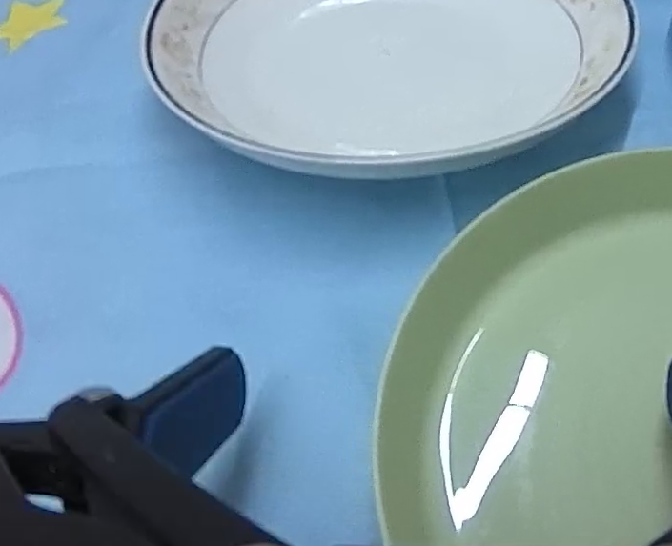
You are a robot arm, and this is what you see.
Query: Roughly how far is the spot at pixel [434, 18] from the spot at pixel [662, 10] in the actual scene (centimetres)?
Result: Around 10.4 centimetres, point to point.
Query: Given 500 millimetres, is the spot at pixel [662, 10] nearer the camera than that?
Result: Yep.
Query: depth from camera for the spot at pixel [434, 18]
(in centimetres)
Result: About 26.9 centimetres from the camera.
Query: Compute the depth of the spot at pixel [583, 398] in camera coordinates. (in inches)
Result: Around 6.5 inches.
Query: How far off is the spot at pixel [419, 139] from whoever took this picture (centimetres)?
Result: Around 22.5 centimetres.
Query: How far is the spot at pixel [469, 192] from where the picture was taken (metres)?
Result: Close to 0.212 metres.
